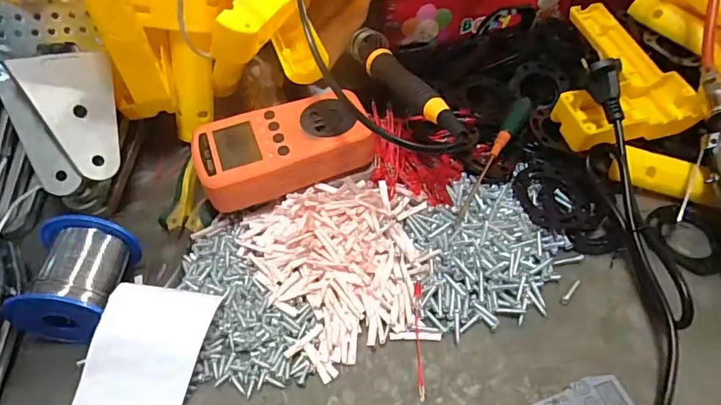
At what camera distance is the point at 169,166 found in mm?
424

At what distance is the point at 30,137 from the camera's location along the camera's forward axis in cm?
34.9

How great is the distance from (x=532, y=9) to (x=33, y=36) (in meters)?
0.419

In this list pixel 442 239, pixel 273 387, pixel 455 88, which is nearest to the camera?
pixel 273 387

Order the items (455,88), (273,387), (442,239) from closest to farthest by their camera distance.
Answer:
1. (273,387)
2. (442,239)
3. (455,88)

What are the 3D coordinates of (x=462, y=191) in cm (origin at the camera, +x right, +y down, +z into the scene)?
(7.8, -0.8, 36.9)

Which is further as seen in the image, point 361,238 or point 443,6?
point 443,6

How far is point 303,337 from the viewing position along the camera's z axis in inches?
12.41

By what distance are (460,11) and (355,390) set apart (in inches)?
13.63

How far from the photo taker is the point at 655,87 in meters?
0.412

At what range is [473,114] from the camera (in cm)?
40.7

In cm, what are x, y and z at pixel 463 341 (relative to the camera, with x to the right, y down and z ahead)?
(6.8, 9.1, 31.7)

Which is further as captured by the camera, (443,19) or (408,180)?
(443,19)

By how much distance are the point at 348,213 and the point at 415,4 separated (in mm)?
213

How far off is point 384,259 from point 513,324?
0.096 m

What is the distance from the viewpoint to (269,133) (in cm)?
35.0

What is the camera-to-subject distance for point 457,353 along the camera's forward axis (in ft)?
1.027

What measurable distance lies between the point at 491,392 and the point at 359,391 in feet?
0.267

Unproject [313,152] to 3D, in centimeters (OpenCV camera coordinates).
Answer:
(-3.3, -3.5, 33.8)

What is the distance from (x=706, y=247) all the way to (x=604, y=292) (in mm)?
89

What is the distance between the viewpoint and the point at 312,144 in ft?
1.116

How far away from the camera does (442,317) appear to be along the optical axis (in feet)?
1.058

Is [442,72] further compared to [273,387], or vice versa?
[442,72]
